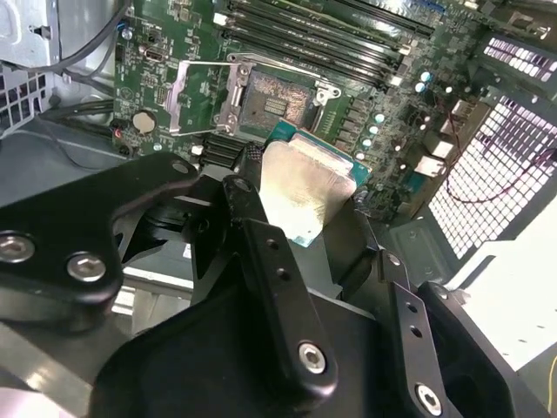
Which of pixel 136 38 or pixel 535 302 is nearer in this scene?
pixel 136 38

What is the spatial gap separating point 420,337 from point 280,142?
0.084 metres

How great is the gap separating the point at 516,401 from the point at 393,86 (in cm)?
25.5

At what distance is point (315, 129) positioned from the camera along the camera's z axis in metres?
0.319

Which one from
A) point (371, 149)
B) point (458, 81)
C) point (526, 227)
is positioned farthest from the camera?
point (371, 149)

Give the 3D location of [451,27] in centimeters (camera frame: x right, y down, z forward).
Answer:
(13.9, -14.4, 27.3)

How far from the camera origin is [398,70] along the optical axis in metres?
0.279

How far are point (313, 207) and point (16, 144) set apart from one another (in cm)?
29.9

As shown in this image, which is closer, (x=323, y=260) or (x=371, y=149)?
(x=323, y=260)

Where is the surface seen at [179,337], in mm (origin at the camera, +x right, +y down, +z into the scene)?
(-17, 23, 62)

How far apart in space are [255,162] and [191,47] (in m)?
0.202

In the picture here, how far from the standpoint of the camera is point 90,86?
32.4cm

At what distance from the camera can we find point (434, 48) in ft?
0.926

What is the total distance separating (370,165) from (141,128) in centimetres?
22.5

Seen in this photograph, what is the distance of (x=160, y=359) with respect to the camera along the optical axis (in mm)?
57

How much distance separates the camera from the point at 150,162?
98mm

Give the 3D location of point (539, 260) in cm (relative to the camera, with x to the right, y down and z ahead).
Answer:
(31.7, 6.5, 41.3)

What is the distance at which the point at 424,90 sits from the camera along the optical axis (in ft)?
0.986

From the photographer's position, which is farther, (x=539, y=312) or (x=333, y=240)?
(x=539, y=312)

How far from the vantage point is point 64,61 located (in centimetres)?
23.5

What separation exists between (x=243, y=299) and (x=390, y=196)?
0.320 meters

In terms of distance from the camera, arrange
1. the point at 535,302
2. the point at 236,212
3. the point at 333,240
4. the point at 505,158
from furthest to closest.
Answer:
1. the point at 535,302
2. the point at 505,158
3. the point at 333,240
4. the point at 236,212

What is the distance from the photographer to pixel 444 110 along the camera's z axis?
1.002ft
